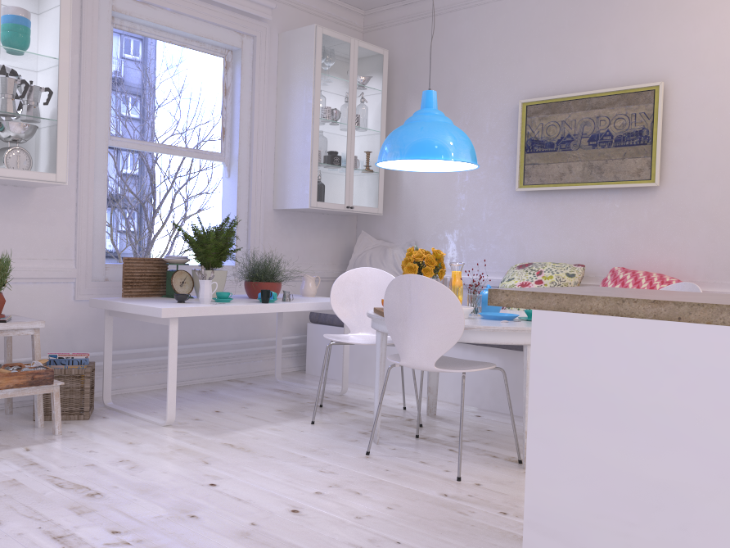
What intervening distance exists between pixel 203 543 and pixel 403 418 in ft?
6.56

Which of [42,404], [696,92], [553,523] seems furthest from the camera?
[696,92]

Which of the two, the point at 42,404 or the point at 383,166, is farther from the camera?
the point at 383,166

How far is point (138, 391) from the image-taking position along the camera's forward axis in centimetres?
457

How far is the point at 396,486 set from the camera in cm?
290

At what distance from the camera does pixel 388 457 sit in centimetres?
332

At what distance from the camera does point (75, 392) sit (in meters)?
3.78

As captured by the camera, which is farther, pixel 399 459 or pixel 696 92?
pixel 696 92

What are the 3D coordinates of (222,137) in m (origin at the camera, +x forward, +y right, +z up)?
(5.24, -1.04, 0.99)

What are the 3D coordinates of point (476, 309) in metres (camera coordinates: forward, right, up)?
(3.68, 0.56, -0.18)

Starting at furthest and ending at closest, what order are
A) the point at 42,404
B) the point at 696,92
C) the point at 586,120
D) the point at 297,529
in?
the point at 586,120 → the point at 696,92 → the point at 42,404 → the point at 297,529

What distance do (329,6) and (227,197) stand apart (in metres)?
1.79

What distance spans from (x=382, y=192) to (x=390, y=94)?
2.72 feet

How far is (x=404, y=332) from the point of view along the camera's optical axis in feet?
10.4

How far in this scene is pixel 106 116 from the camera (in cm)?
444

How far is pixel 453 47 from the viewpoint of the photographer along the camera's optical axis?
551 cm

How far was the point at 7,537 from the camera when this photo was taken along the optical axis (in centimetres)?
224

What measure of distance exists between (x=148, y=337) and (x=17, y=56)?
6.18 ft

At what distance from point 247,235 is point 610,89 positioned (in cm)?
266

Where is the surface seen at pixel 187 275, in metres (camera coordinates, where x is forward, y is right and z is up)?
(4.37, -1.08, -0.01)

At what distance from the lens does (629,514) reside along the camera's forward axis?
5.54 ft

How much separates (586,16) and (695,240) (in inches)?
64.5

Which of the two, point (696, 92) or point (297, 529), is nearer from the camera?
point (297, 529)
